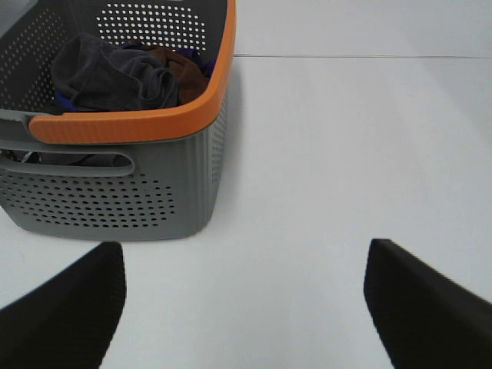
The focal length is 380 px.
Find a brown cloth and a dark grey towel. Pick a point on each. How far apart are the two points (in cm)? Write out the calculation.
Brown cloth: pixel (192, 82), depth ≈ 50.6 cm
Dark grey towel: pixel (103, 77), depth ≈ 46.8 cm
Difference in the image plane ≈ 10.4 cm
Depth difference = 50.6 − 46.8 = 3.8 cm
Straight-line distance = √(difference in the image plane² + depth difference²) = √(10.4² + 3.8²) = 11.1 cm
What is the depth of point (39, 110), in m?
0.514
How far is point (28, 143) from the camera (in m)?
0.305
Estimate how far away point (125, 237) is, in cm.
42.3
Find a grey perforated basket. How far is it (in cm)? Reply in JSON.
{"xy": [159, 196], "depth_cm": 37.2}
